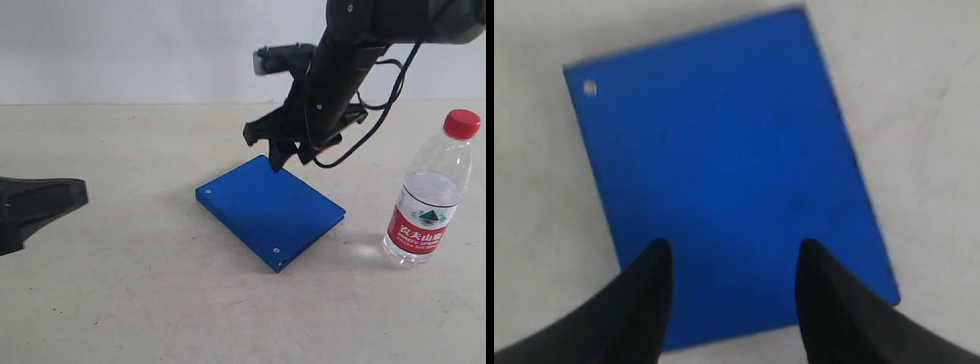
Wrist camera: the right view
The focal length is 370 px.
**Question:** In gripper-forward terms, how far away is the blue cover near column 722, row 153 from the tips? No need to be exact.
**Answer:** 4 inches

